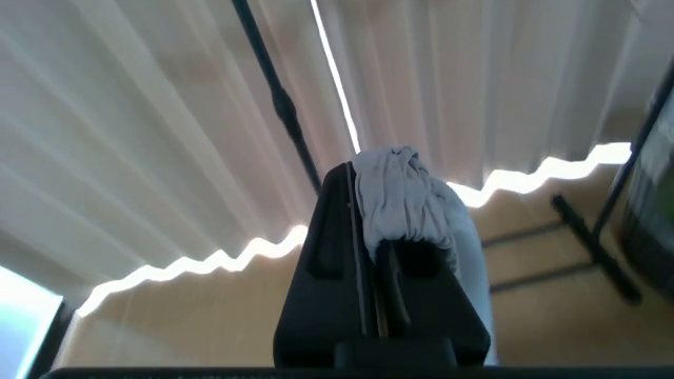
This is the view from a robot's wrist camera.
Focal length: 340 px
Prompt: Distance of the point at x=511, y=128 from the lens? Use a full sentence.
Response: The camera's distance to the point at x=511, y=128 comes out to 42.2 inches.

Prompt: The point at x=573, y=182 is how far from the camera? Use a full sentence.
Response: The range from the camera to the point at x=573, y=182 is 47.3 inches.

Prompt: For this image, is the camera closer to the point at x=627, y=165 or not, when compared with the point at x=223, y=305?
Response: Yes.

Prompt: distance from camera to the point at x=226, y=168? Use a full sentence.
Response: The photo places the point at x=226, y=168 at a depth of 41.4 inches.

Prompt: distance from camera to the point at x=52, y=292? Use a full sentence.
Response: The z-distance from the camera to the point at x=52, y=292 is 54.4 inches.

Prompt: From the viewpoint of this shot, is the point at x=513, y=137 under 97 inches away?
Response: Yes.

